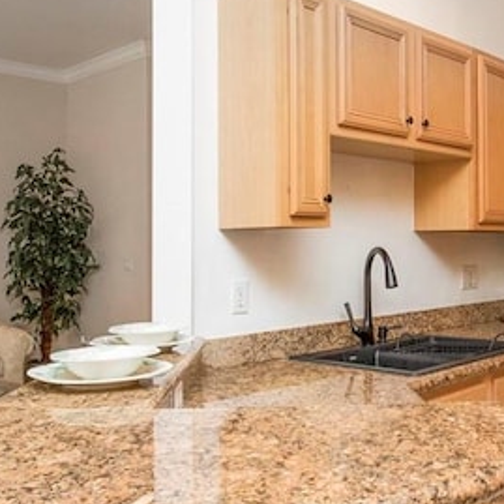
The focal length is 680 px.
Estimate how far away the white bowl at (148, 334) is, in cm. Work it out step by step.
Edge pixels: (108, 330), (180, 336)
True span: about 20.7 cm
Apparent span = sqrt((180 - 108)^2 + (336 - 330)^2) = 72 px
Distance from the camera = focal length * true span / apparent span = 680 * 20.7 / 72 = 195.5 cm
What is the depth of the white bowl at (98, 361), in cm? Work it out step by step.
Edge pixels: (52, 358), (159, 351)
True span: about 23.9 cm
Apparent span = sqrt((159 - 52)^2 + (358 - 351)^2) = 107 px
Distance from the camera = focal length * true span / apparent span = 680 * 23.9 / 107 = 151.9 cm
